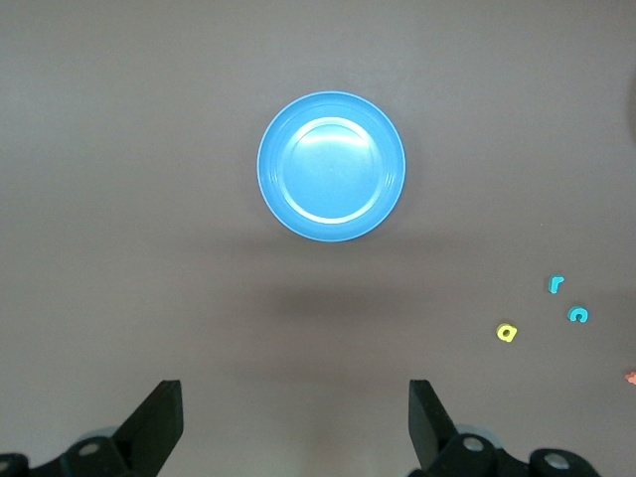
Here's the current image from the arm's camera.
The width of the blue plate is 19.8 cm.
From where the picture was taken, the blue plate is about 53.2 cm away.
